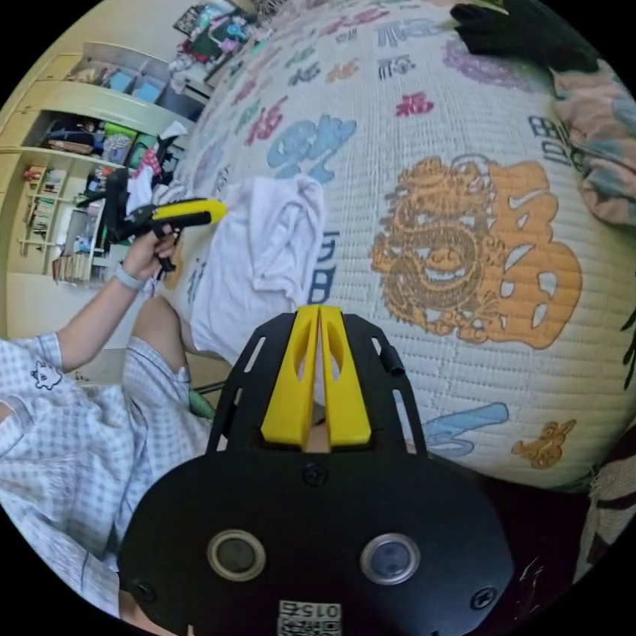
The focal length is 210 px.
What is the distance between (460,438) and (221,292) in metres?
0.373

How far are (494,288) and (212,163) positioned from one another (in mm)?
620

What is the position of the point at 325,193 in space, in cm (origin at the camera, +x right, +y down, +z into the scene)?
(0.9, -14.1, 21.5)

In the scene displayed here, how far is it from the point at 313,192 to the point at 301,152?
0.082 meters

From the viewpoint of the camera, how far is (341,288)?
0.204m

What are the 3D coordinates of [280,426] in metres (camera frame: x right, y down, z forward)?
(-0.012, 0.035, 0.061)

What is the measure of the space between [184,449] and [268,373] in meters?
0.330

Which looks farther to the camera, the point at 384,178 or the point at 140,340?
the point at 140,340

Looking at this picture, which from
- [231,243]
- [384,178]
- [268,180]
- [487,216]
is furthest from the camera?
[231,243]

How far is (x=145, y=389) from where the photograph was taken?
0.352 metres

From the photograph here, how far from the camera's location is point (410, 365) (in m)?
0.163

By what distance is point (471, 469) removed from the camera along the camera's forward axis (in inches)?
5.25

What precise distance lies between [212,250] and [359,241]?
0.292 meters

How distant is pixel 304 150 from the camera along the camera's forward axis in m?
0.233

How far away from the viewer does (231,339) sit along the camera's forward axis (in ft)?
1.044

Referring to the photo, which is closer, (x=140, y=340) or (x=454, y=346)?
(x=454, y=346)

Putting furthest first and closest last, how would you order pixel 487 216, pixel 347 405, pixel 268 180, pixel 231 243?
pixel 231 243 > pixel 268 180 > pixel 487 216 > pixel 347 405

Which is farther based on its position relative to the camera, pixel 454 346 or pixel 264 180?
pixel 264 180

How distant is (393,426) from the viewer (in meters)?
0.061

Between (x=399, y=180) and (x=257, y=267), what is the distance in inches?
8.02

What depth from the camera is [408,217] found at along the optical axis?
0.537 feet

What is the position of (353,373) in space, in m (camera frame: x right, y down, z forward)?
(0.013, 0.021, 0.079)

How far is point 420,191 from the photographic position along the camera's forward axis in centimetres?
15.5
